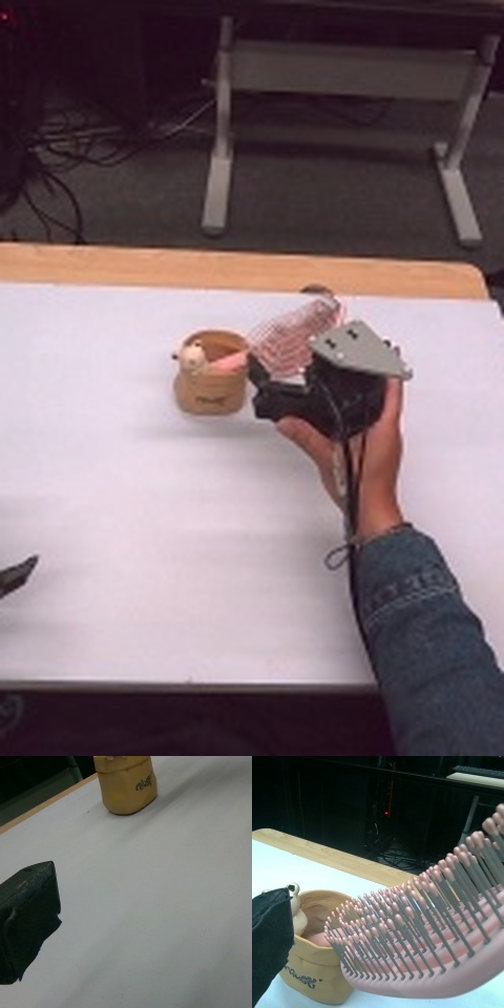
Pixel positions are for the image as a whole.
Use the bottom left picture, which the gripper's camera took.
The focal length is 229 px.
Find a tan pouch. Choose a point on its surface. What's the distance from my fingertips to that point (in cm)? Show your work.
Where the fingertips would meet: at (164, 886), depth: about 11.2 cm
Tan pouch: at (127, 783), depth: about 29.5 cm
Forward = object depth - fingertip depth = 29.5 - 11.2 = 18.3 cm
Right of the fingertips: about -3.1 cm
Down from the fingertips: about -12.9 cm
Distance = sqrt(forward^2 + right^2 + down^2) = sqrt(18.3^2 + (-3.1)^2 + (-12.9)^2) = 22.6 cm
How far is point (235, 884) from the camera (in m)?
0.188
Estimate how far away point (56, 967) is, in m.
0.171
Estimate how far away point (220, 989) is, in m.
0.133
